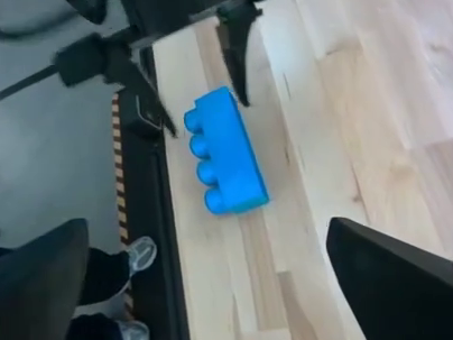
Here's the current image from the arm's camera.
[INFO] claw tip to the blue block at pixel (227,167) distance: 253 mm.
